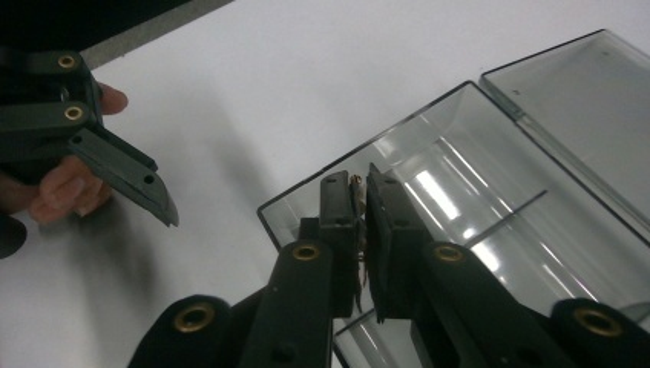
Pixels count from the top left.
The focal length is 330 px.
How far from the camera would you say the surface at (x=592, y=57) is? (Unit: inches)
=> 8.2 inches
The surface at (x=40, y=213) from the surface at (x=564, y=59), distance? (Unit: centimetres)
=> 30.0 centimetres
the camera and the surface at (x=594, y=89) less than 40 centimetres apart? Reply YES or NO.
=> YES
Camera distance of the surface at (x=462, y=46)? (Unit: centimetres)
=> 22.7 centimetres
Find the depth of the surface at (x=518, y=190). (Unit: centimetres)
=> 17.3 centimetres
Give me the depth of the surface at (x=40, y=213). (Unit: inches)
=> 5.7 inches
